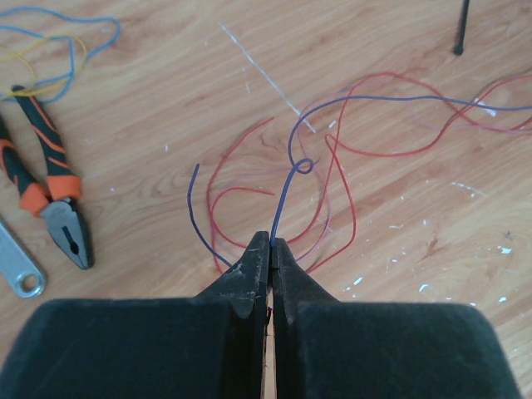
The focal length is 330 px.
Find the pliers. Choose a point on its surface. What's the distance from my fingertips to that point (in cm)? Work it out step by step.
Where the fingertips would meet: pixel (269, 242), depth ≈ 14.9 cm
Pliers: pixel (58, 211), depth ≈ 28.8 cm
Ahead = object depth - fingertip depth = 28.8 - 14.9 = 13.9 cm
Right of the fingertips ≈ -19.0 cm
Down from the fingertips ≈ -1.0 cm
Total distance = √(ahead² + right² + down²) = √(13.9² + (-19.0)² + (-1.0)²) = 23.6 cm
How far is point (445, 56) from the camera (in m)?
0.341
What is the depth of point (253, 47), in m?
0.347
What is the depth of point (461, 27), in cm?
34.7
